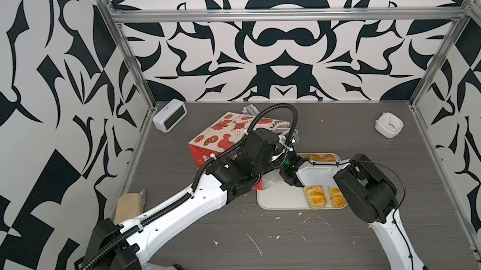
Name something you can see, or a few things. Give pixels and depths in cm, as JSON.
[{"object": "white round timer", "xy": [389, 124], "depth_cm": 111.0}, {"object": "white digital clock", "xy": [170, 114], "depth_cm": 108.9}]
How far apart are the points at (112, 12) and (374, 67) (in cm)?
99.6
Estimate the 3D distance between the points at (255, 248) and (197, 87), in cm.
71.7
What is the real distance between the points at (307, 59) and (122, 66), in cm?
71.4
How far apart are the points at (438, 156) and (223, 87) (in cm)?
93.0
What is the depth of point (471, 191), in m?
0.93
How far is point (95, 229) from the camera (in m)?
0.43
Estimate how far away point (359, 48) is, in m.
1.08
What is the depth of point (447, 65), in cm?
105.9
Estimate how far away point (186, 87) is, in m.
1.21
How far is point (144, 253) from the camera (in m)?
0.42
